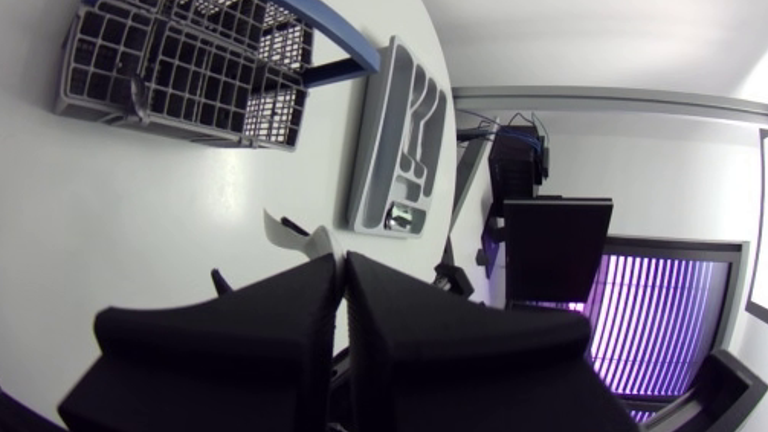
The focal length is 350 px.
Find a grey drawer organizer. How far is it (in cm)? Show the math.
Pixel: (406, 99)
Edge pixels: (383, 234), (414, 58)
Apparent size = √((414 - 383)² + (234 - 58)²) = 179 px
Actual size ≈ 35.4 cm
Depth = focal length × actual size / apparent size = 350 × 35.4 / 179 = 69.2 cm
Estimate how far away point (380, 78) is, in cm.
60.2
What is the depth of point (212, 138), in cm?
29.3
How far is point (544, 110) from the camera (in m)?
0.879
